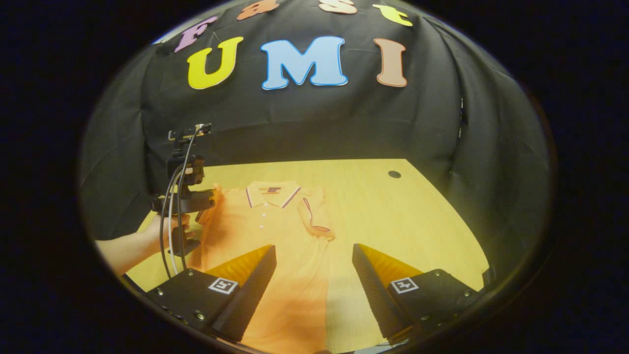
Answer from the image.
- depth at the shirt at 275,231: 36 cm
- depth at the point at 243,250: 30 cm
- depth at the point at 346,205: 44 cm
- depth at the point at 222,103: 53 cm
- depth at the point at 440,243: 29 cm
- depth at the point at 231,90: 50 cm
